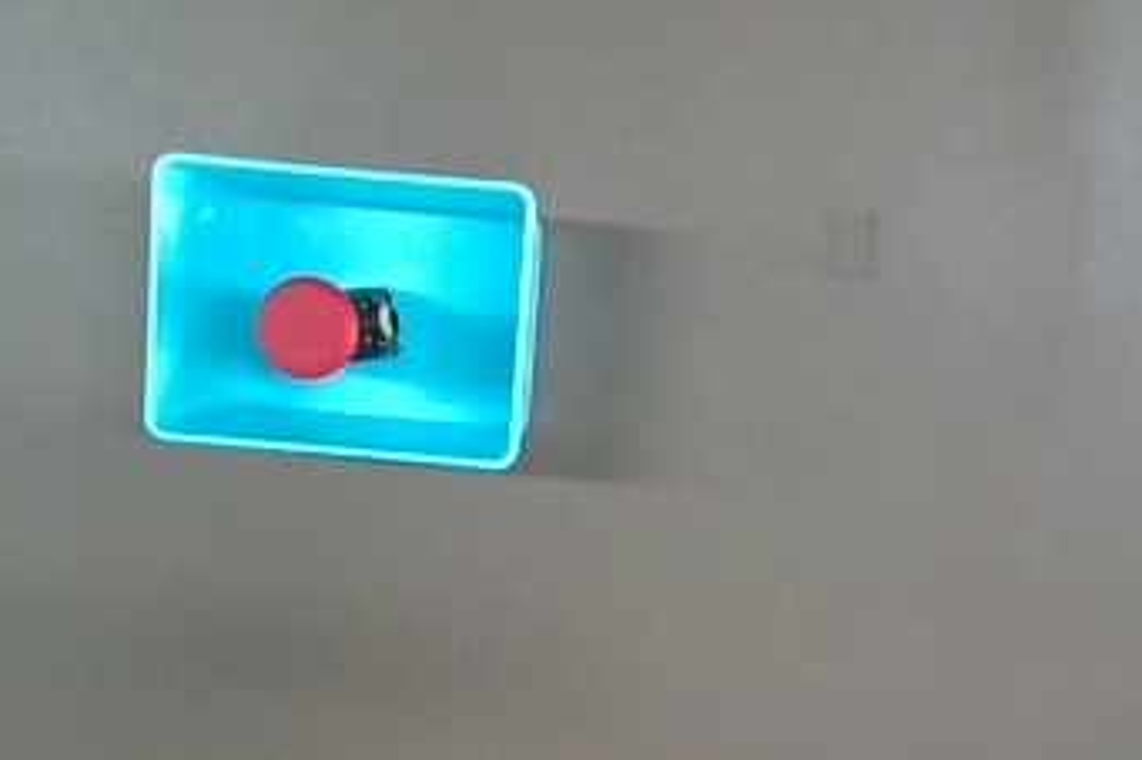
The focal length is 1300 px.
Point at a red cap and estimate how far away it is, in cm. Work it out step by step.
Pixel: (306, 316)
Edge pixels: (256, 326), (360, 326)
Size in pixels = 360 − 256 = 104 px
True size ≈ 3.9 cm
Distance from the camera = focal length × true size ÷ size in pixels = 1300 × 3.9 ÷ 104 = 48.8 cm
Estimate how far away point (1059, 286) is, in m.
0.560
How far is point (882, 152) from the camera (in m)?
0.552
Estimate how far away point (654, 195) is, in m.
0.554
